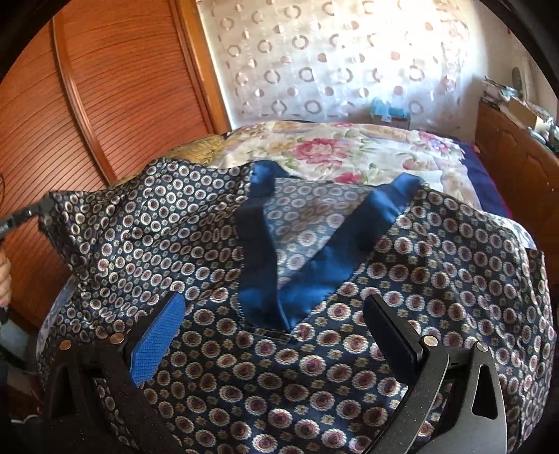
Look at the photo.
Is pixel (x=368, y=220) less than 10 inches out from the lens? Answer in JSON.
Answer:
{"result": true}
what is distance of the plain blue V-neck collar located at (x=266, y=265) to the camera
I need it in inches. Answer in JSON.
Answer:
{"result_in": 6.7}
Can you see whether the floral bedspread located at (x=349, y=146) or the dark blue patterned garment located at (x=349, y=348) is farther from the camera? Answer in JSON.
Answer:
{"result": "floral bedspread"}
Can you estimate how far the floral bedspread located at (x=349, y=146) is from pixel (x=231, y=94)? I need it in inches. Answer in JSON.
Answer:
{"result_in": 59.3}
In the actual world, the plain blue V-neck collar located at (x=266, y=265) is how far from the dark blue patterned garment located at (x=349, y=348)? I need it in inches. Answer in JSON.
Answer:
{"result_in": 3.5}
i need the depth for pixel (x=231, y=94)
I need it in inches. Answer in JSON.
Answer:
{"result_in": 70.2}
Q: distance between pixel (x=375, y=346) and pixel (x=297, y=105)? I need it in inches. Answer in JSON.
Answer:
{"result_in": 77.9}
